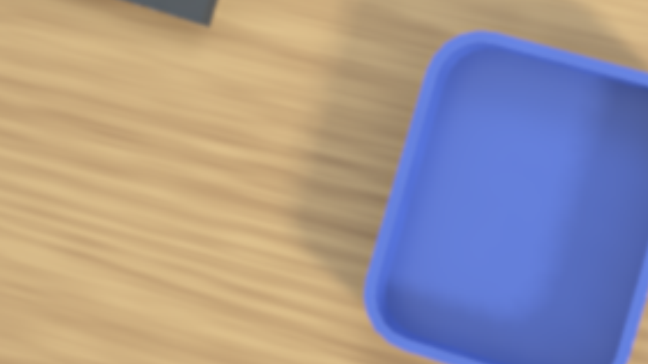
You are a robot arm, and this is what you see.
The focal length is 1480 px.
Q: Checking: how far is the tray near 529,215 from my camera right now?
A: 46.1 cm or so.
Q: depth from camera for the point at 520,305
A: It's roughly 46.0 cm from the lens.
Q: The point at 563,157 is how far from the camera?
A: The point at 563,157 sits about 45.8 cm away.
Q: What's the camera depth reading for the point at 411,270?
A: Somewhere near 46.9 cm.
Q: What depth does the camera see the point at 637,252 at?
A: Roughly 45.2 cm from the viewpoint.
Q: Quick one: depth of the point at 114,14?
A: Depth: 49.8 cm.
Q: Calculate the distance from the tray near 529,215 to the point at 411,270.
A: That's roughly 4.1 cm.
